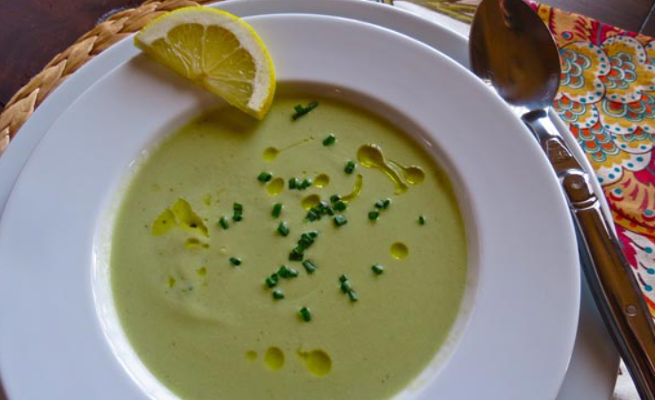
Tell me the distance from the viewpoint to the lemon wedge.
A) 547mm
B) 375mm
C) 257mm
B)
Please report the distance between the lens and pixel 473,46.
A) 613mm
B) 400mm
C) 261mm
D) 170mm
B)
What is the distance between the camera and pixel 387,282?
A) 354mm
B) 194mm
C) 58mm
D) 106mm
A)
